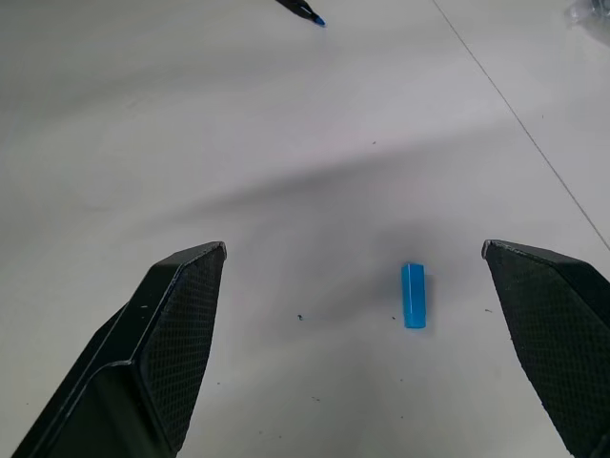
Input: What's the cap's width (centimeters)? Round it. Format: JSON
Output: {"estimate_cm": 1}
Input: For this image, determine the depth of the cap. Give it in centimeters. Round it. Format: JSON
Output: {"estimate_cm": 19}
